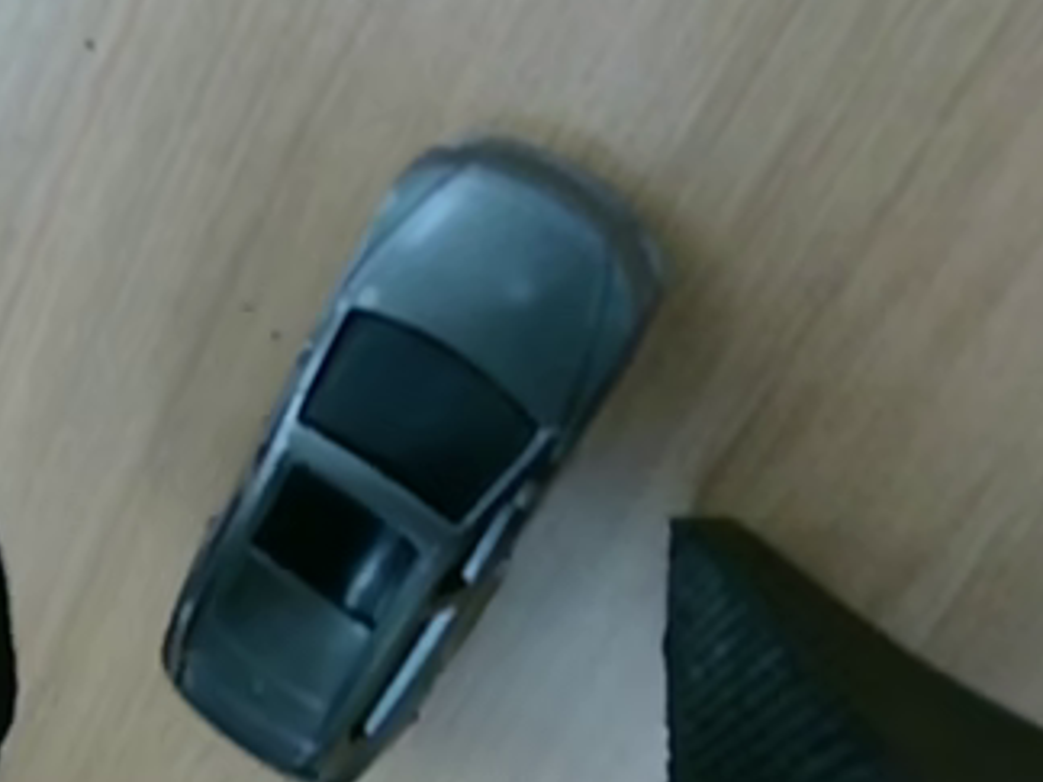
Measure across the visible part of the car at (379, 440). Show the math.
True size ≈ 2.2 cm
Edge pixels: (286, 387), (523, 524)
Size in the image = √((523 − 286)² + (524 − 387)²) = 274 px
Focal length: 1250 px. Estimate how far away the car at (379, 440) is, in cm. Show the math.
Distance from the camera = focal length × true size / size in the image = 1250 × 2.2 / 274 = 10.0 cm
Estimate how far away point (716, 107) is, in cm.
9.7
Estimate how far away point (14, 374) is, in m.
0.127
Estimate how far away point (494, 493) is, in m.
0.098
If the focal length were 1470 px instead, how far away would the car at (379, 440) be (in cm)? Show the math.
Distance from the camera = focal length × true size / size in the image = 1470 × 2.2 / 274 = 11.8 cm
